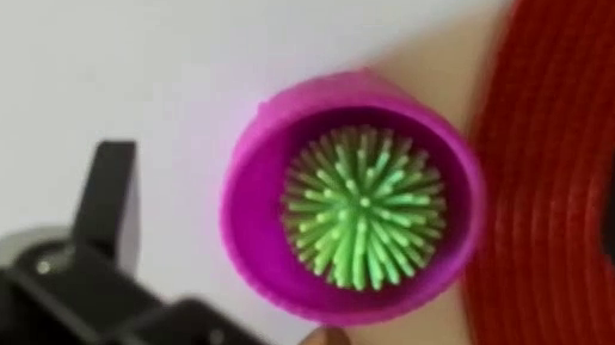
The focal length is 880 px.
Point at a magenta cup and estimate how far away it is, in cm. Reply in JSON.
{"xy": [350, 98], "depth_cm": 18.5}
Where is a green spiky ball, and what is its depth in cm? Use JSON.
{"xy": [361, 217], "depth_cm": 19.4}
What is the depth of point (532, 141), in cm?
21.9
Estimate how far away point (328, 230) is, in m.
0.196
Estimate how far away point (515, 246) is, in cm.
23.0
